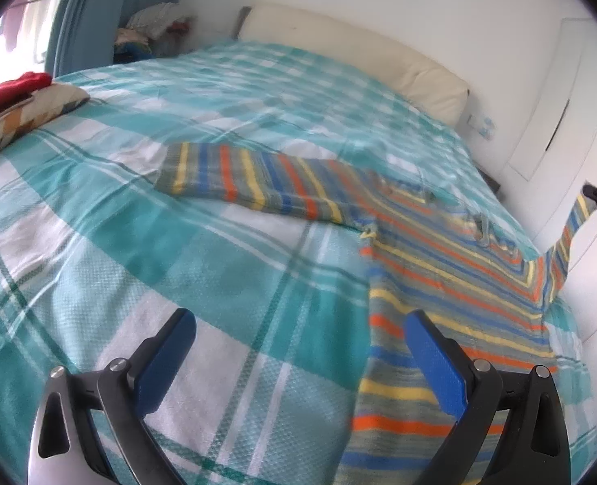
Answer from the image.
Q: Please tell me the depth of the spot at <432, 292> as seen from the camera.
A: About 23.1cm
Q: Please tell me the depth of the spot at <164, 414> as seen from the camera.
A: About 9.4cm
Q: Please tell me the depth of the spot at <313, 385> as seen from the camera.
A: About 13.7cm
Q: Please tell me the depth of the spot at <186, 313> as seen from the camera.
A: About 9.6cm
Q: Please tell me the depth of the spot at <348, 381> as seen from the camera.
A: About 14.6cm
